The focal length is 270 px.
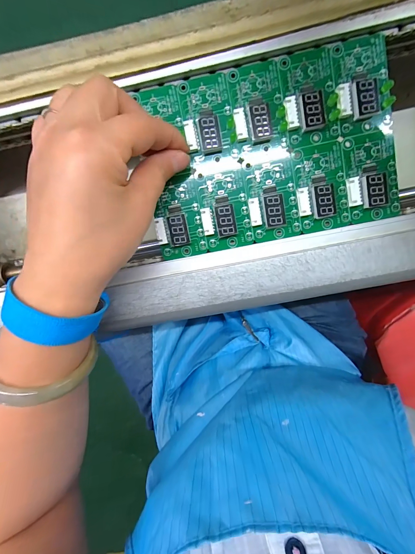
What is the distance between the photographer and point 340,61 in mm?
188

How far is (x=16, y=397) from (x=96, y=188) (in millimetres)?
128

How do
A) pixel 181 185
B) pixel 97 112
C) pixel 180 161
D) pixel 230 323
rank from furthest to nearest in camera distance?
pixel 230 323 → pixel 181 185 → pixel 180 161 → pixel 97 112

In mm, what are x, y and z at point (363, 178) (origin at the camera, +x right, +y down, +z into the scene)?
(113, -71, 194)

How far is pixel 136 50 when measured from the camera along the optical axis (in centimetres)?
18.2

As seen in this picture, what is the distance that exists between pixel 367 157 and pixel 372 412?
0.622ft

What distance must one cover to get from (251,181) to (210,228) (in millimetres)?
48

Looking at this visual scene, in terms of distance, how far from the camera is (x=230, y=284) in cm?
20.4

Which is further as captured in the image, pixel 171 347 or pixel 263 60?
pixel 171 347

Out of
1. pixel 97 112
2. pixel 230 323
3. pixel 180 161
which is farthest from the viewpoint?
pixel 230 323

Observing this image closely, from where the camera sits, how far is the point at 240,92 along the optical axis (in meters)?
0.20

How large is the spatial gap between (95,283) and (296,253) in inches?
5.47

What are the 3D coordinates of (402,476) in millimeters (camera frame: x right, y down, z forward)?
(114, 117, 157)

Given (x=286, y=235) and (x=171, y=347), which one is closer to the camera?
(x=286, y=235)

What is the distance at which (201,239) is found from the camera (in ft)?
0.69

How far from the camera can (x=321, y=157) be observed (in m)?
0.20

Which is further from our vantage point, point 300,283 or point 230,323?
point 230,323

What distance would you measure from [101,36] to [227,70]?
8.8 cm

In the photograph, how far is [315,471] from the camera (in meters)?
0.16

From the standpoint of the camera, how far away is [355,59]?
18.8 cm

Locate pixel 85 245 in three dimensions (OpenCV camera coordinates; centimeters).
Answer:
(-6.3, -1.6, 13.9)

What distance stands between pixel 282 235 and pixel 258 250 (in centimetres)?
2.2

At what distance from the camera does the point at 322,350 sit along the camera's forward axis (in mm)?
333
